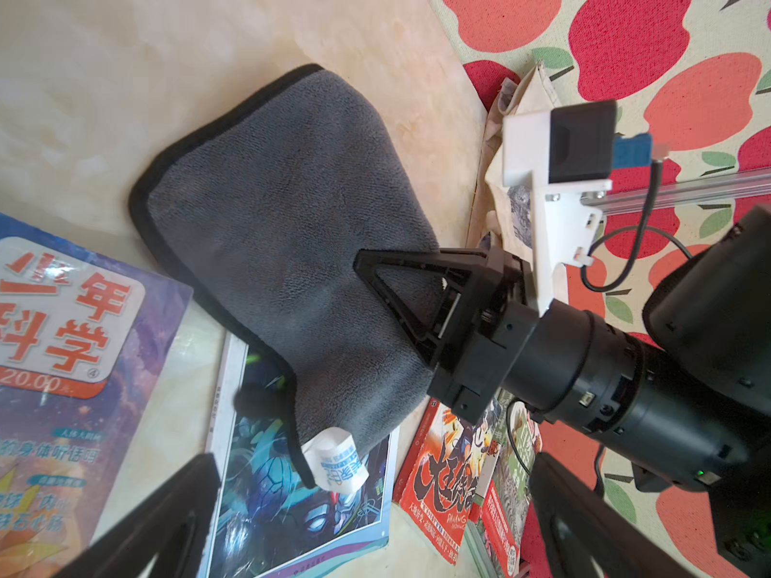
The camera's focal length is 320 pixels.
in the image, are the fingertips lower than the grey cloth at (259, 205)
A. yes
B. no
A
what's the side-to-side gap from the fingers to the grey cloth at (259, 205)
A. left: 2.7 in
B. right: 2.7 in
A
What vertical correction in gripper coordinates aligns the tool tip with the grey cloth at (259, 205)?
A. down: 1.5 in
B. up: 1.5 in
B
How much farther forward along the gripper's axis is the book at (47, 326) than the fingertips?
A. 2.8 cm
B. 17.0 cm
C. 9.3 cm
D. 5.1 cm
D
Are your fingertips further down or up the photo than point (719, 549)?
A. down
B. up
B
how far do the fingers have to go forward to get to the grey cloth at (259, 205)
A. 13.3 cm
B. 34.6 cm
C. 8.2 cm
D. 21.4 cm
A
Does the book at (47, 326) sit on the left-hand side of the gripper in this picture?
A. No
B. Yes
B
